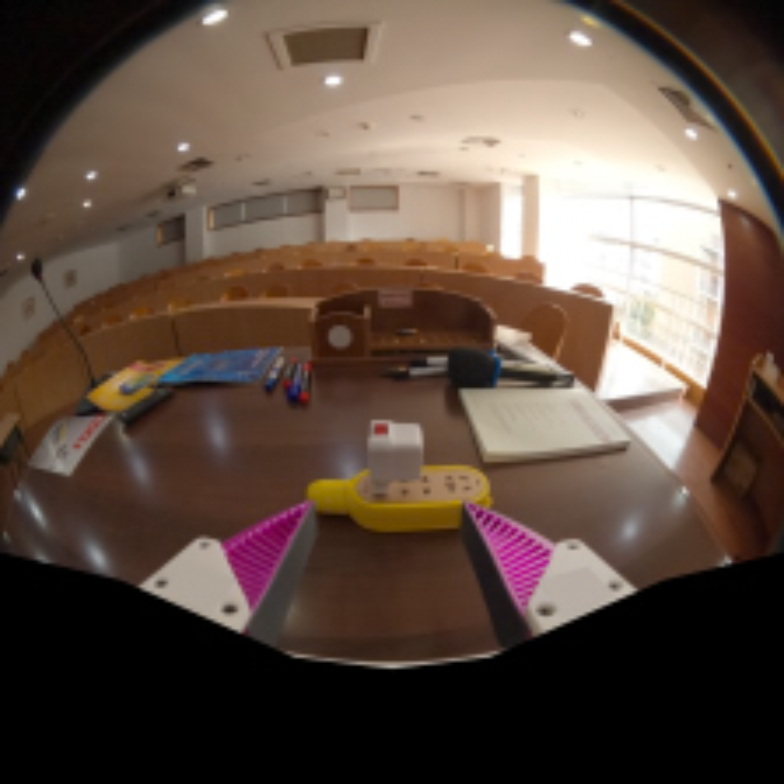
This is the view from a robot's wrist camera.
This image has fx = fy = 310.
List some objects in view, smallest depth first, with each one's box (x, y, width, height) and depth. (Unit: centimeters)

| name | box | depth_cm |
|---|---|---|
| white paper notebook | [458, 388, 172, 74] | 42.4 |
| black remote control | [116, 388, 56, 36] | 48.8 |
| black microphone | [448, 346, 126, 42] | 52.9 |
| wooden desk organizer | [312, 287, 185, 73] | 62.8 |
| blue book | [158, 346, 126, 39] | 63.8 |
| wooden chair | [518, 304, 49, 56] | 185.8 |

